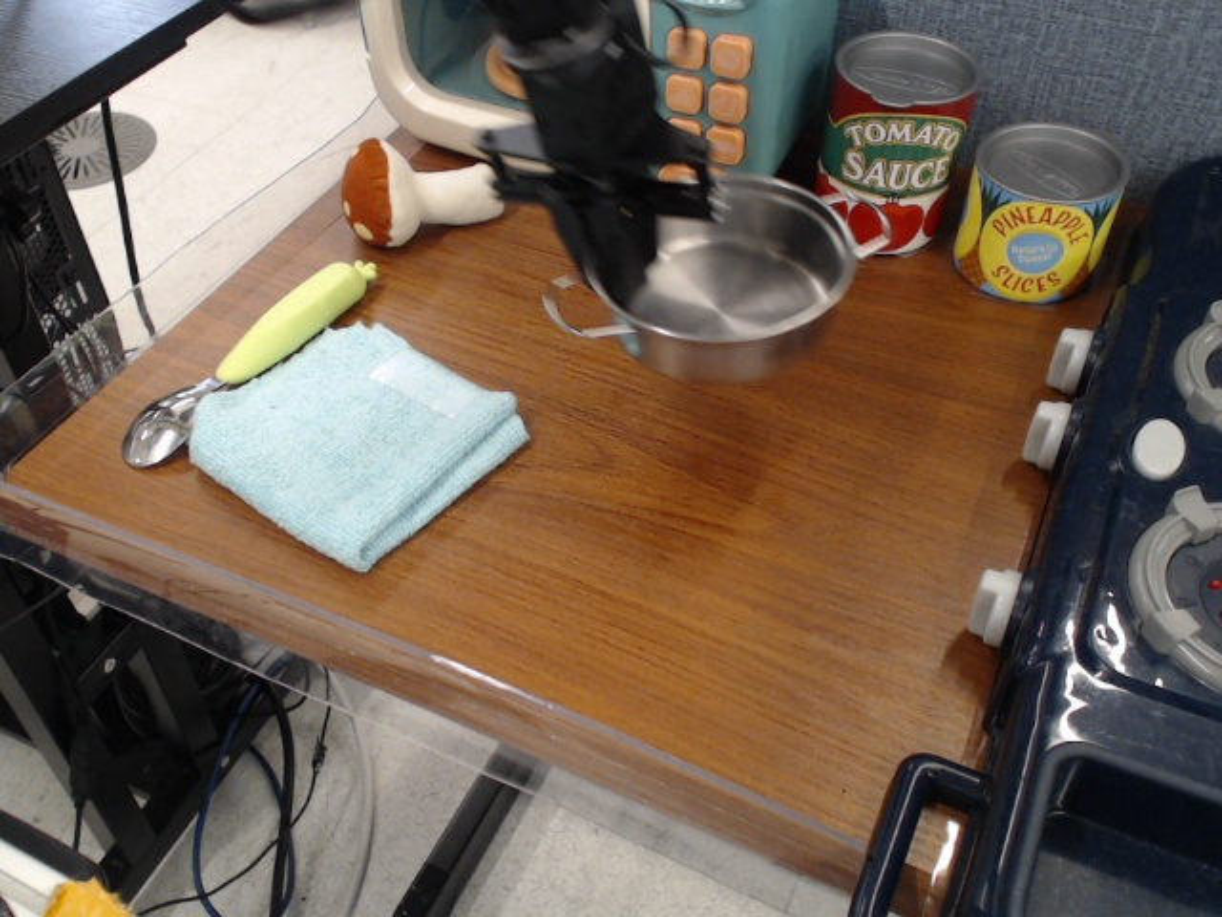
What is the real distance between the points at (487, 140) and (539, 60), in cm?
6.9
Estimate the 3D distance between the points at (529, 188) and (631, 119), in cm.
5.4
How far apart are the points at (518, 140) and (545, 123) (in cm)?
2.9
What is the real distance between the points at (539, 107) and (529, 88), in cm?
0.8
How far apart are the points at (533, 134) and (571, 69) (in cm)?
5.4
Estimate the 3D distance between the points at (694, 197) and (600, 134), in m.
0.041
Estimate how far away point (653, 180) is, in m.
0.439
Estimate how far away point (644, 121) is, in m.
0.434
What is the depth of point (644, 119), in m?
0.435
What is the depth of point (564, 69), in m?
0.393
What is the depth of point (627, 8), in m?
0.416
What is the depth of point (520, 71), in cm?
39.8
